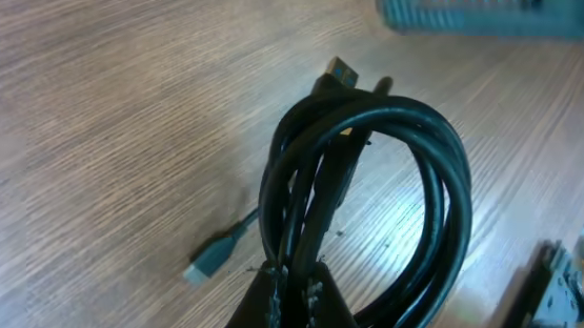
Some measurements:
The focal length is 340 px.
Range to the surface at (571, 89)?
54.8 cm
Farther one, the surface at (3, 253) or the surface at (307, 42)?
the surface at (307, 42)
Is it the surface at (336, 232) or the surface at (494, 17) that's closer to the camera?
the surface at (494, 17)
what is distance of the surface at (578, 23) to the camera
12.1 cm
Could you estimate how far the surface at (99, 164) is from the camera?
22.3 cm
